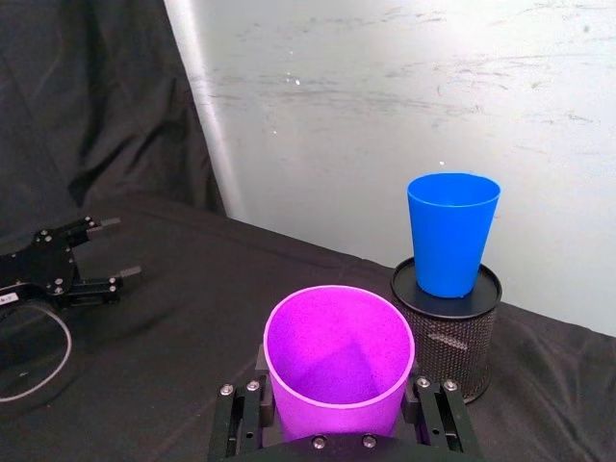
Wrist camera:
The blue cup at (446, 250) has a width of 5.1cm.
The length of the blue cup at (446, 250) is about 9.6cm.
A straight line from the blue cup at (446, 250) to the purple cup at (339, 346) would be 13.7cm long.
